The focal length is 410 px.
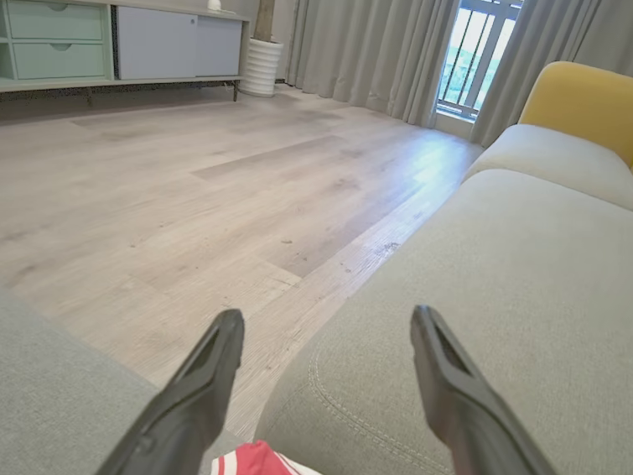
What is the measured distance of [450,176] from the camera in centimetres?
231.1

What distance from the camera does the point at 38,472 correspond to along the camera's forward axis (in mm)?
228

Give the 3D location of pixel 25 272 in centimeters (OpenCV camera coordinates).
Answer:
(-68.9, 8.2, 97.2)

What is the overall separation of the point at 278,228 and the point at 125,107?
4.676ft

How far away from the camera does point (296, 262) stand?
1.216 meters

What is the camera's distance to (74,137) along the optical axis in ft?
5.800

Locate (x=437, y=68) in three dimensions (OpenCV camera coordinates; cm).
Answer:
(89.7, -124.6, 321.5)

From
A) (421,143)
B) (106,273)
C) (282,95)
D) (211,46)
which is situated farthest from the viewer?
(282,95)

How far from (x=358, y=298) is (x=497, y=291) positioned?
19.0cm

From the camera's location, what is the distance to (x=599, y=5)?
2655 millimetres

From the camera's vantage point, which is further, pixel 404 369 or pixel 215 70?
pixel 215 70

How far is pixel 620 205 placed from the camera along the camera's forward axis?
1.157 m

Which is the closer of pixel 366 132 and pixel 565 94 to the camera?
pixel 565 94

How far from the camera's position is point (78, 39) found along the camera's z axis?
1854 millimetres

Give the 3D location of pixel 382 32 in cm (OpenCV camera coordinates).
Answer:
(50.9, -156.2, 335.3)

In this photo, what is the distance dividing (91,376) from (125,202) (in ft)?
3.744

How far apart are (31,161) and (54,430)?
1.530m

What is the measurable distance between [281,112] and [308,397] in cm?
269.0

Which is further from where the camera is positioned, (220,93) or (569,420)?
(220,93)

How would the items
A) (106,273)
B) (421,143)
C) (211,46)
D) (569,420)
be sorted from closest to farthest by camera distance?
(569,420) → (106,273) → (211,46) → (421,143)

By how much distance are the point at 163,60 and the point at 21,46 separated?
69.1 centimetres

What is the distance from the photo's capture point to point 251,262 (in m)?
1.171

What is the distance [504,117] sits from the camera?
121.14 inches
